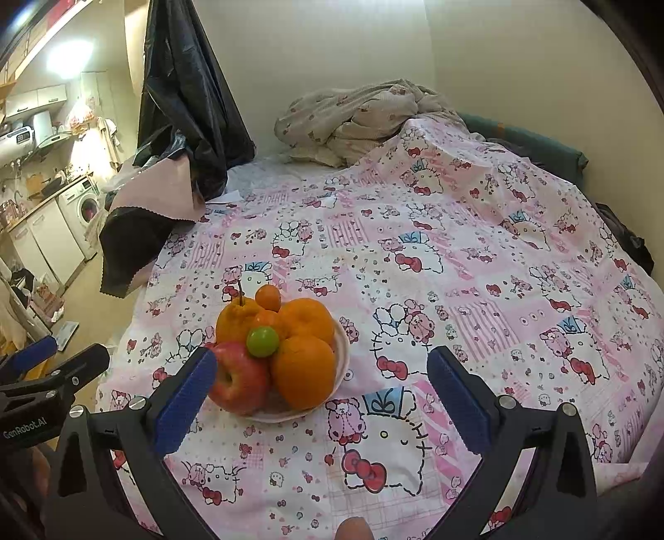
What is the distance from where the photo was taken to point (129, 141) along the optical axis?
2.358 m

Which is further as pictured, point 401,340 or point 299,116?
point 299,116

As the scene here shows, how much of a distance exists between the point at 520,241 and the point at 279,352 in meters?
0.560

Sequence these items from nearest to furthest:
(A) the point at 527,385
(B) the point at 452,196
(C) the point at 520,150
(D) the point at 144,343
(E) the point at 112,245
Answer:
(A) the point at 527,385 < (D) the point at 144,343 < (E) the point at 112,245 < (B) the point at 452,196 < (C) the point at 520,150

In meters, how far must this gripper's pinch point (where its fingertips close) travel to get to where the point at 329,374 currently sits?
0.141

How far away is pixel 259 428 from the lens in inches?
10.30

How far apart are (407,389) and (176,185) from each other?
73.4cm

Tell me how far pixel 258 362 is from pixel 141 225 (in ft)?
1.520

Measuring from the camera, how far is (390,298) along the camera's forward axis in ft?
1.327

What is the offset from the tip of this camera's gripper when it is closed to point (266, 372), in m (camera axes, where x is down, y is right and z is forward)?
(0.065, -0.059, 0.123)

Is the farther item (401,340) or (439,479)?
(401,340)

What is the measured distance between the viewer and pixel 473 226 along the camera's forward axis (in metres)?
0.528

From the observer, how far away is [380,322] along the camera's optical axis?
14.70 inches

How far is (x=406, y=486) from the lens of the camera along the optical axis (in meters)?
0.184

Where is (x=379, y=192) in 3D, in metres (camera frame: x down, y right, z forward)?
(-0.251, 0.174, 0.725)

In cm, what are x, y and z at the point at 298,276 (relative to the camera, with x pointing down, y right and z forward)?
(0.1, -4.3, 47.3)

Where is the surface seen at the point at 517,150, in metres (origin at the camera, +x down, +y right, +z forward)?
(-0.511, 0.794, 0.716)

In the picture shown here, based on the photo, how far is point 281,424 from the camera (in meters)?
0.266

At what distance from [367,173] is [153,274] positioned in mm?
742

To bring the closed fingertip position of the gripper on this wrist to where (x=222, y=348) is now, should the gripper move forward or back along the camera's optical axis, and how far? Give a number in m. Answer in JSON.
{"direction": "forward", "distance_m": 0.123}

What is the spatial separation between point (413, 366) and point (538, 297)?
27.0 centimetres

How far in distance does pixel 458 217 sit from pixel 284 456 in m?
0.618

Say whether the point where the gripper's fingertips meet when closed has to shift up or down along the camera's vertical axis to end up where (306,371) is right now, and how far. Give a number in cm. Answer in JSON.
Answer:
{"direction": "down", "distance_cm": 5.8}

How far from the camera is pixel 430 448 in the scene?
0.211 metres

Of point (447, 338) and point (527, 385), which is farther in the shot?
point (447, 338)

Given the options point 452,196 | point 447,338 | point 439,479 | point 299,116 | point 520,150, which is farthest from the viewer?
point 299,116

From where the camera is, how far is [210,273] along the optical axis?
0.515 m
